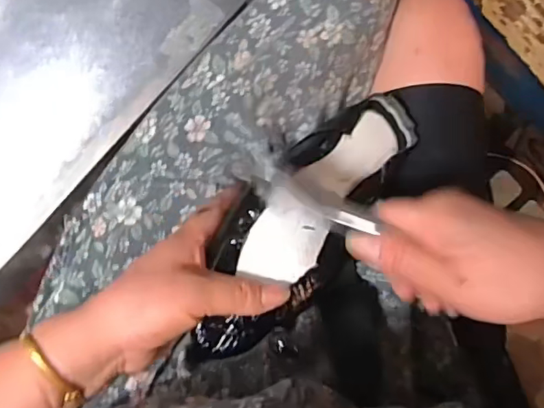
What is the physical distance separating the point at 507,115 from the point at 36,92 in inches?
44.79

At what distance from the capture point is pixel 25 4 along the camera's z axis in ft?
1.487

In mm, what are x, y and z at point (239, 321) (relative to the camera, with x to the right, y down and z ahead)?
(-21, 75, 342)

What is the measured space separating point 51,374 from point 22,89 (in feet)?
0.875

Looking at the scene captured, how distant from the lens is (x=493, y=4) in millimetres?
991

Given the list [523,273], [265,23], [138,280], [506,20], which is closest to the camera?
[523,273]

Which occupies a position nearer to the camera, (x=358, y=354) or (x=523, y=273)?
(x=523, y=273)

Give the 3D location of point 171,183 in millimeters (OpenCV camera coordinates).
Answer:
(-79, -17, 424)

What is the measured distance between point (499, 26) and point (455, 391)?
0.855m

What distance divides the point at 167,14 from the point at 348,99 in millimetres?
179

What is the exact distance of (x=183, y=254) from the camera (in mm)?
342

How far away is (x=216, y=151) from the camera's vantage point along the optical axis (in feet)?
1.391

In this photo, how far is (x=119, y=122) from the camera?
46.7 centimetres

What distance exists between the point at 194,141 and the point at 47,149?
0.458 feet

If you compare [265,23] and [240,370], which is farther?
[265,23]

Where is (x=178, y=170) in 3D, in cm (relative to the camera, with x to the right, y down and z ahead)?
(-7.3, -2.7, 42.1)

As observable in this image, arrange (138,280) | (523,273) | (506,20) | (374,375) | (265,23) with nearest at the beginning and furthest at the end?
(523,273) < (138,280) < (374,375) < (265,23) < (506,20)

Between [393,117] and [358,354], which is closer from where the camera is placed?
[358,354]

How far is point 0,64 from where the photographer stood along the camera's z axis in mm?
455

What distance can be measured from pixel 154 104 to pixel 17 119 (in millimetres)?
120

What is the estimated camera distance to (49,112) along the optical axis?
0.466 metres

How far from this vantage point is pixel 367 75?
0.494 meters

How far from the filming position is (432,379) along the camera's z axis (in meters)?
0.375
